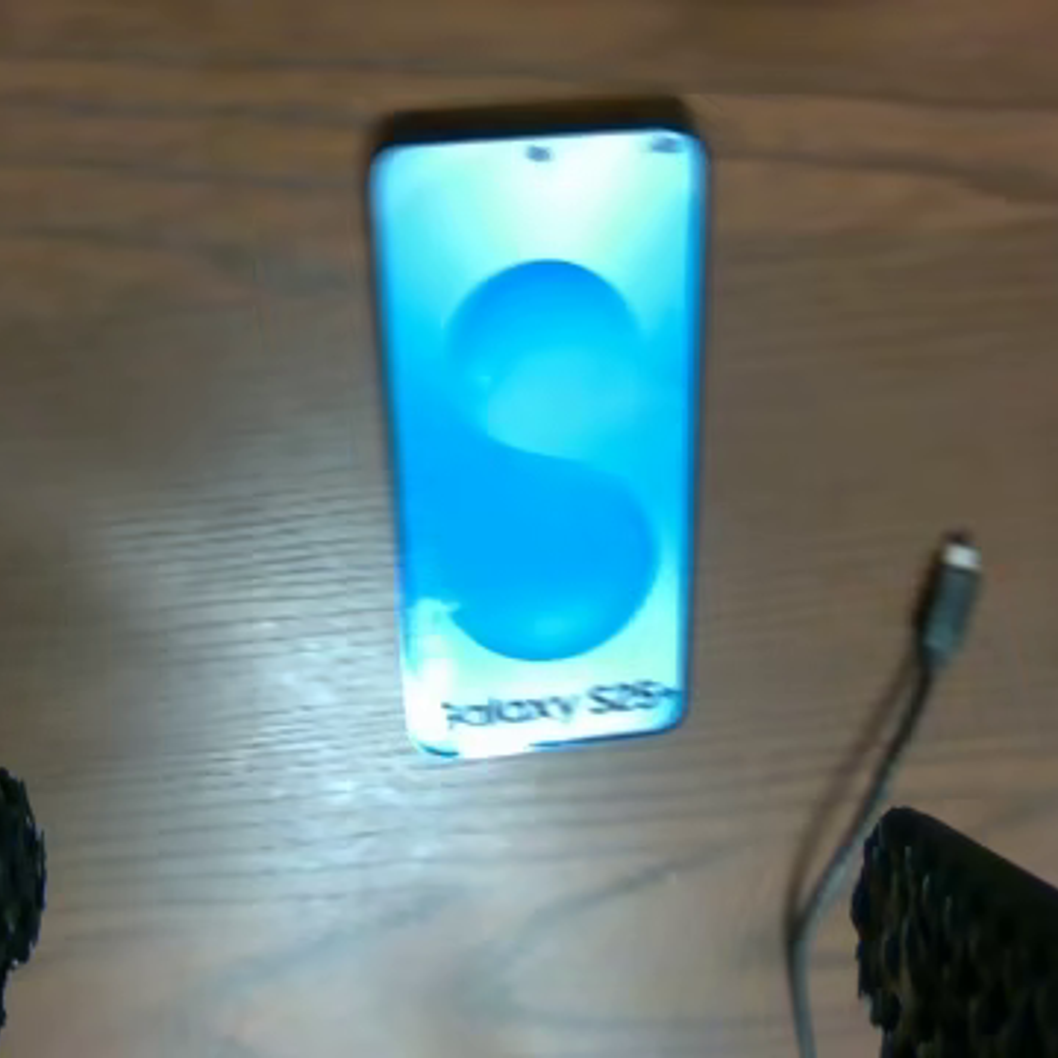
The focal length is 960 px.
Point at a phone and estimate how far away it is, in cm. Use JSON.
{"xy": [536, 201], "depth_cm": 20.7}
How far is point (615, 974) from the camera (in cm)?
30.7
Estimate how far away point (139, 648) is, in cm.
24.5
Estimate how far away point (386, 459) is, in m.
0.23
